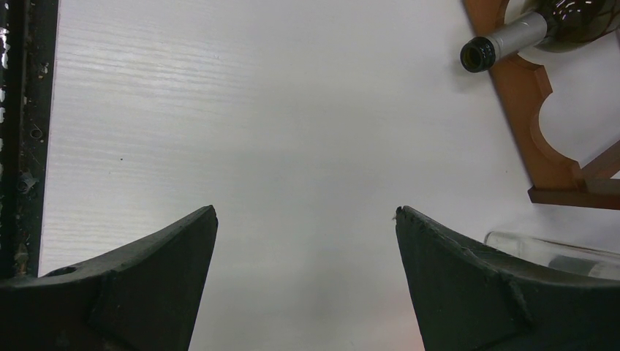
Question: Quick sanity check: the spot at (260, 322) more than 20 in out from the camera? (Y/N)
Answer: N

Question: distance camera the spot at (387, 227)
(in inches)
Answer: 10.7

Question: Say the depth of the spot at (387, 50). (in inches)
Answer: 10.8

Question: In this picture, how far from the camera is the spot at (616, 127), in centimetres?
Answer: 37.4

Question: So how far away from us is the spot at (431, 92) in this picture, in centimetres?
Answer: 28.9

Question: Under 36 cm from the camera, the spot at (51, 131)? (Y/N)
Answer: Y

